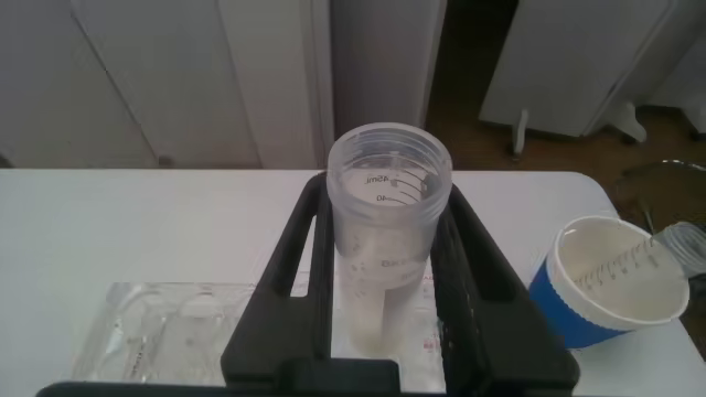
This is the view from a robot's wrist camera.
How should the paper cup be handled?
Hold it gently and keep it upright so it doesn't get crushed or spill what's in it.
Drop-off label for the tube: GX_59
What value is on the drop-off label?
GX_59
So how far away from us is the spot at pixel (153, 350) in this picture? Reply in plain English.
The z-distance from the camera to the spot at pixel (153, 350) is 0.246 meters.
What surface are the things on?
A white tabletop
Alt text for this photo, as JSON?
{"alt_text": "A black gripper holding a clear plastic tube above a white table, with a blue and white cup to the right"}
